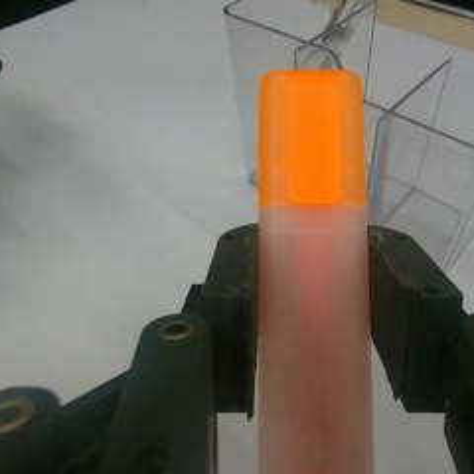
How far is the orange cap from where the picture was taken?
9.4cm
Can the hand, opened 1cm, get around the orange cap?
No
